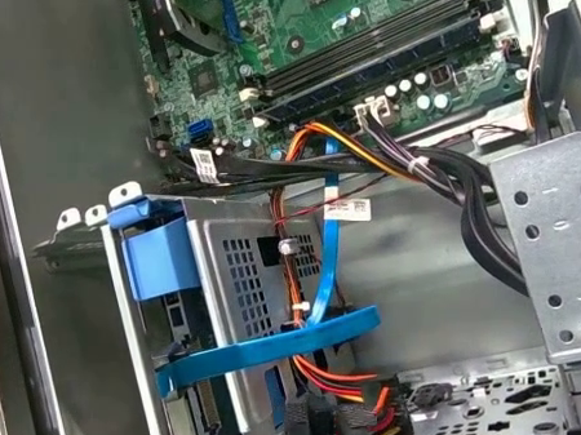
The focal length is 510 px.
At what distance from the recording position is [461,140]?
0.979ft

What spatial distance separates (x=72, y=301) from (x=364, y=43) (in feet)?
0.727

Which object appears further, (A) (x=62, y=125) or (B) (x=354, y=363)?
(B) (x=354, y=363)

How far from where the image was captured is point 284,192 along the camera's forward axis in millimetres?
312

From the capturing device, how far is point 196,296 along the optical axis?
21.2 cm

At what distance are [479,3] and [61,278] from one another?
0.883 ft

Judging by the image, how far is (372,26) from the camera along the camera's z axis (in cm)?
30.8

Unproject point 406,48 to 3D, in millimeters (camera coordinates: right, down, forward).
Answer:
(62, -91, 277)

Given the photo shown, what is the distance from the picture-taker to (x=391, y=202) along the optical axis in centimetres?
32.6

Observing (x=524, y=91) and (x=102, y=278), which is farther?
(x=102, y=278)

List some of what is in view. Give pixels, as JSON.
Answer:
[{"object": "red-orange cables", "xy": [350, 378]}]

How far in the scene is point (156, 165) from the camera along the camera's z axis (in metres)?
0.361

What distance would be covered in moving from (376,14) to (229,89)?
11.0cm

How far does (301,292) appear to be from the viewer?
277 millimetres

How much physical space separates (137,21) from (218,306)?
10.81 inches

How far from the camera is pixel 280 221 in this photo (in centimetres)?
27.5

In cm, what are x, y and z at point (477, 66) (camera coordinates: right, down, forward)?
(10.5, -8.5, 28.8)

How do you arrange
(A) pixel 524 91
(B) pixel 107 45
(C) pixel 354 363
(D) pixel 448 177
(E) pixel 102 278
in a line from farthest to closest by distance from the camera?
1. (B) pixel 107 45
2. (C) pixel 354 363
3. (E) pixel 102 278
4. (A) pixel 524 91
5. (D) pixel 448 177
